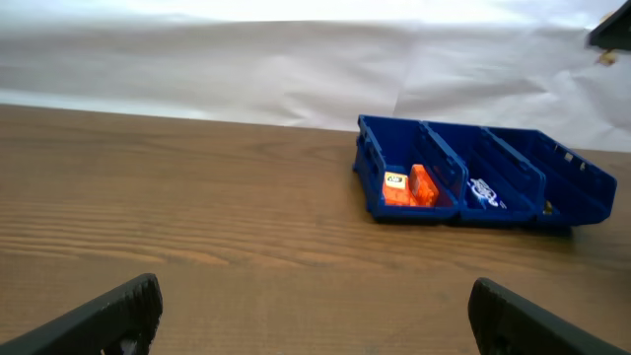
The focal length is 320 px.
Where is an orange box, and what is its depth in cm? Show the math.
Pixel: (424, 187)
Edges: (411, 169), (432, 206)
Apparent size = sqrt((432 - 411)**2 + (206 - 169)**2) = 43 px
Real size ~ 5.5 cm
Depth = focal length * real size / apparent size = 320 * 5.5 / 43 = 40.9 cm
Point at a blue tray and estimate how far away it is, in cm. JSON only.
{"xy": [537, 174], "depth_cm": 37.7}
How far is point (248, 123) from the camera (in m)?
0.60
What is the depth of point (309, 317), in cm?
27.5
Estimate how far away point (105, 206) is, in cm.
36.3
